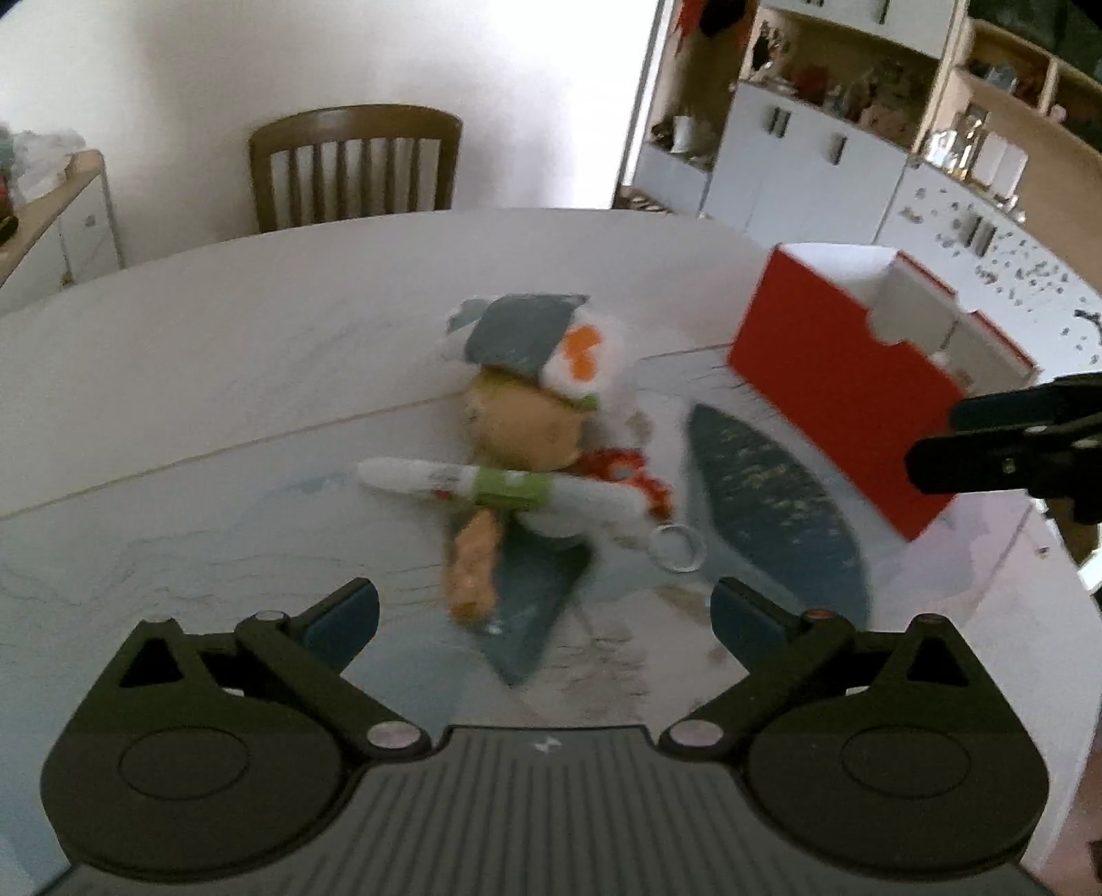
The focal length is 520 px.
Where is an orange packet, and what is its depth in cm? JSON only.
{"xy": [472, 565], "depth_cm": 22.0}
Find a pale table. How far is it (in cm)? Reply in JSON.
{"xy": [206, 358], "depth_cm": 29.9}
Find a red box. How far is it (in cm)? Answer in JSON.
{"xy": [840, 393], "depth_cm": 30.9}
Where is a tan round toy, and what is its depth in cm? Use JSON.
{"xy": [523, 427], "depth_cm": 24.6}
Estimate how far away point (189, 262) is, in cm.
38.1
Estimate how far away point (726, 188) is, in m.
2.26
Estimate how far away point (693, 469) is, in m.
0.30
